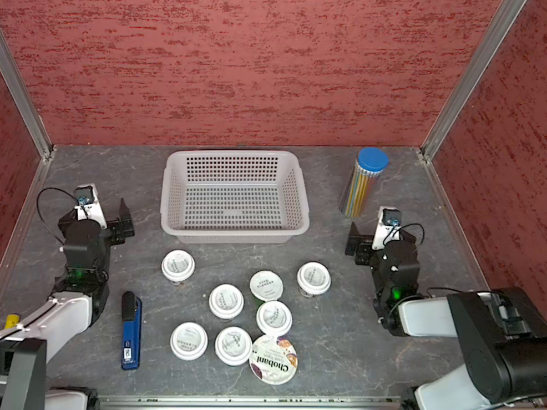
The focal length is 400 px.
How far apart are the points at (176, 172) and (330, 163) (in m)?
0.48
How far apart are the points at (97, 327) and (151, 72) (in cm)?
64.2
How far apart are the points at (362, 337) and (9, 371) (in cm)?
70.0
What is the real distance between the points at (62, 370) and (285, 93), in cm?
86.4
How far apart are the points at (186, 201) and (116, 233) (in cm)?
31.6
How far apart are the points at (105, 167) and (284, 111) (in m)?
0.55
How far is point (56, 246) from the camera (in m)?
0.66
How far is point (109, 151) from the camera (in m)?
1.23
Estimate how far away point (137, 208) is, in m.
1.10
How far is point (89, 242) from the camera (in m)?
0.67
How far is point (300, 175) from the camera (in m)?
1.03
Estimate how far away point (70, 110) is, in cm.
116.9
